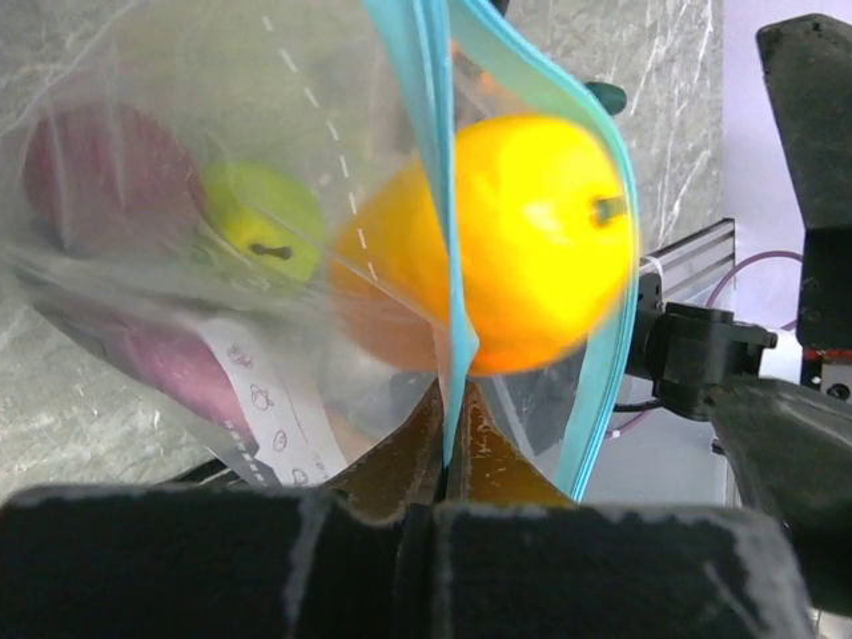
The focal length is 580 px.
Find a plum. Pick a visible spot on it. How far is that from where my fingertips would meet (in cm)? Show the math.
Where the fingertips would meet: at (459, 390), depth ≈ 14.9 cm
Plum: at (109, 172), depth ≈ 24.8 cm
Forward = object depth − fingertip depth = 24.8 − 14.9 = 9.9 cm
Right of the fingertips ≈ -15.7 cm
Down from the fingertips ≈ -8.3 cm
Straight-line distance = √(forward² + right² + down²) = √(9.9² + (-15.7)² + (-8.3)²) = 20.3 cm
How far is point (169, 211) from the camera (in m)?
0.256
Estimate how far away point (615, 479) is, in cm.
61.6
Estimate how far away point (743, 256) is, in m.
0.721
